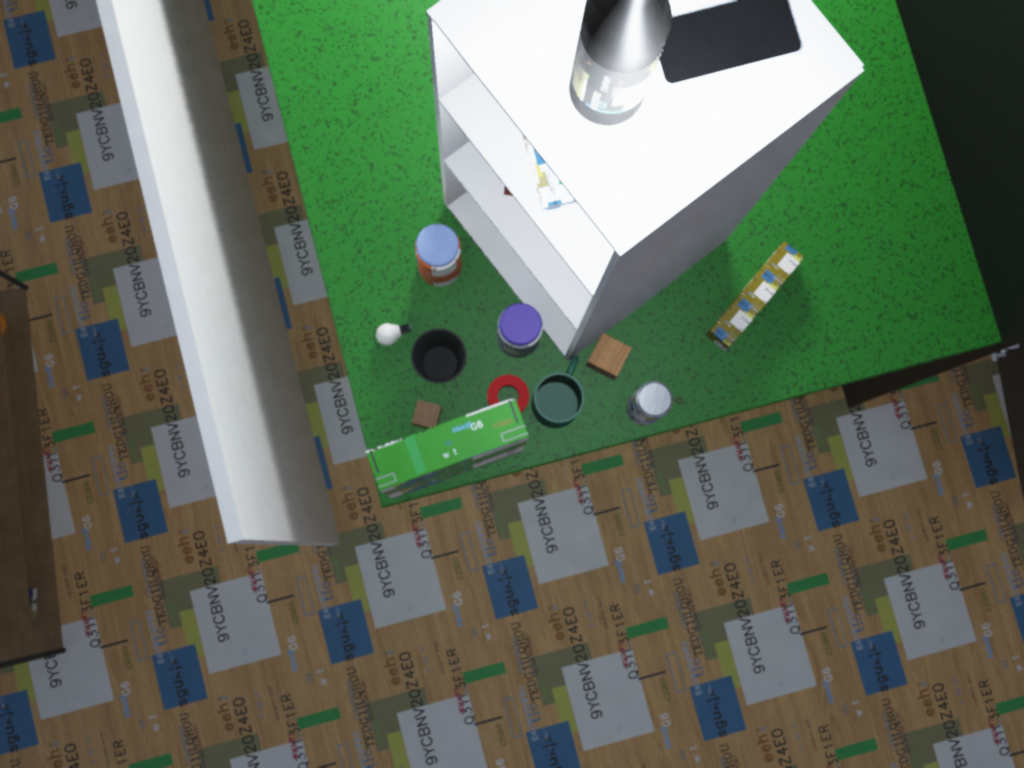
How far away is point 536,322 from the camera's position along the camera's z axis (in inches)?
76.38

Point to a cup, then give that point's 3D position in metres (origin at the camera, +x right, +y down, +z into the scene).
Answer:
(438, 355), at (-0.112, -0.043, 2.052)

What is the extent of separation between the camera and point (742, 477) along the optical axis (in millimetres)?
2927

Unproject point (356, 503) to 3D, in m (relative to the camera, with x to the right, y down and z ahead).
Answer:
(-0.333, 0.256, 2.898)

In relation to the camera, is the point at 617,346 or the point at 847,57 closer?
the point at 847,57

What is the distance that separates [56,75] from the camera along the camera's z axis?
2994mm

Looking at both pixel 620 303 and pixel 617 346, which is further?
pixel 617 346

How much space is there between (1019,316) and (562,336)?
67.7 cm

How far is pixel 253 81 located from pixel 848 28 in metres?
1.411

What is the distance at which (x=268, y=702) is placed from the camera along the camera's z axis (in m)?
2.842

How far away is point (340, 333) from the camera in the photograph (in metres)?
2.057

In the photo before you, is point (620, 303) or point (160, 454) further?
point (160, 454)

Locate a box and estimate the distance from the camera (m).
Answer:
[754, 296], 2.034 m

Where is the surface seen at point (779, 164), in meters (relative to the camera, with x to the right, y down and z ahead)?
(0.318, -0.261, 1.605)

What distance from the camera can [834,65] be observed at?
1346 mm

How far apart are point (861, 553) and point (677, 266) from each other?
126.1 centimetres

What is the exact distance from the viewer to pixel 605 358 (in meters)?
2.013

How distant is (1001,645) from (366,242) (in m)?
1.704

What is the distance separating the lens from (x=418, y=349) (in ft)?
6.560
